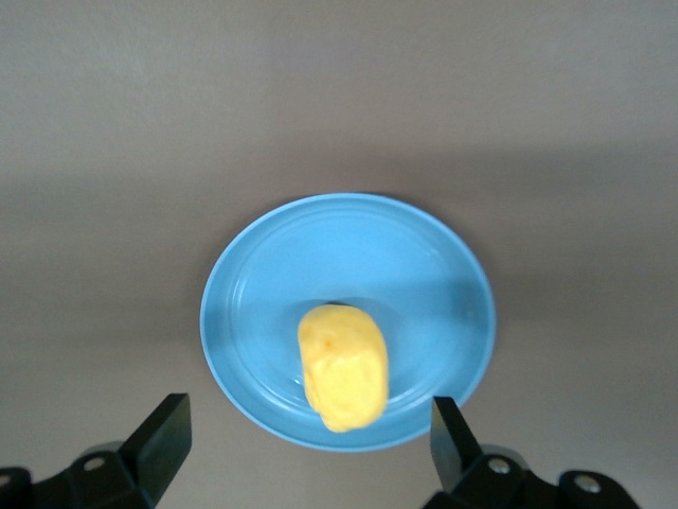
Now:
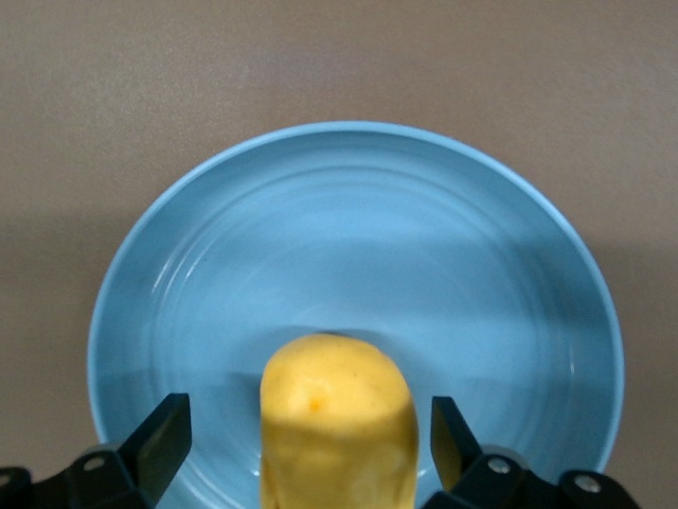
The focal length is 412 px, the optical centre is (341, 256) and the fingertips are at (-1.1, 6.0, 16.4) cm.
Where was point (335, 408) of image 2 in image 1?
[339, 344]
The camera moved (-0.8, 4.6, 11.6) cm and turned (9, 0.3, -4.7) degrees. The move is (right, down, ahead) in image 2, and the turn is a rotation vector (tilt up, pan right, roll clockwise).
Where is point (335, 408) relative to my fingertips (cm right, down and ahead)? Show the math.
Match in image 1: (339, 344)
Lens distortion: small, but the parallax is too slight for a reliable depth
Estimated depth ≈ 13.5 cm
Right of the camera = (x - centre x) × depth / focal length = (335 - 341) × 13.5 / 412 = -0.2 cm
Down from the camera = (y - centre y) × depth / focal length = (408 - 256) × 13.5 / 412 = 5.0 cm
From the fingertips = (right, down, depth) - fingertips = (-0.2, 5.0, 13.5) - (-1.1, 6.0, 16.4) = (0.9, -1.0, -2.9) cm
Is that point where the fingertips would close? maybe
